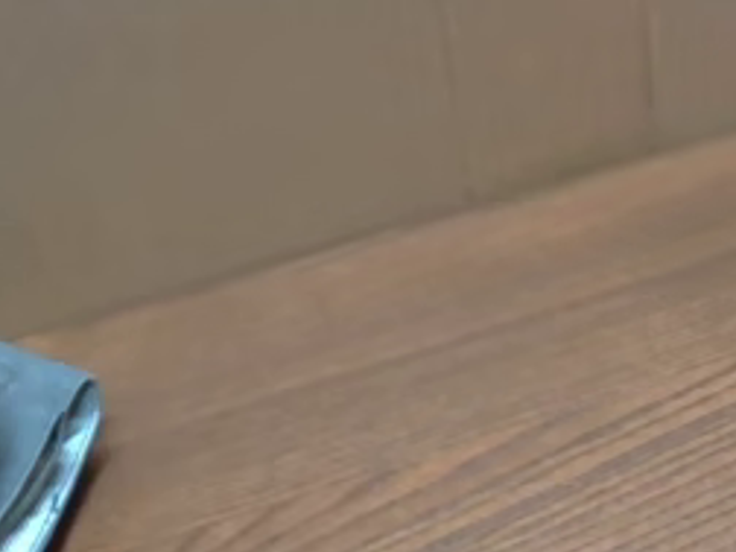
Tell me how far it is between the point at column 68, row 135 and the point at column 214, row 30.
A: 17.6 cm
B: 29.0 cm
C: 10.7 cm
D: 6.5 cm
C
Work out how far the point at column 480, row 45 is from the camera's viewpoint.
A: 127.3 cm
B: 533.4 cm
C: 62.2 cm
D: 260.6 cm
C
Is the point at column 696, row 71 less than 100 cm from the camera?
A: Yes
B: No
A
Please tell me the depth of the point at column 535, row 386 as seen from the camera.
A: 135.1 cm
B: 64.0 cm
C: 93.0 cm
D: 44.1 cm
D
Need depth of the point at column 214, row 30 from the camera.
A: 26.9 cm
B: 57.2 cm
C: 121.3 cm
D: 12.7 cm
B
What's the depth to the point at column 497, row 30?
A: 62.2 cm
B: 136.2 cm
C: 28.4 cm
A
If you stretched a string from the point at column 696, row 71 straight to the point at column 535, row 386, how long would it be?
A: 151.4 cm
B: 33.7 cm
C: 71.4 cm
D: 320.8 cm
B
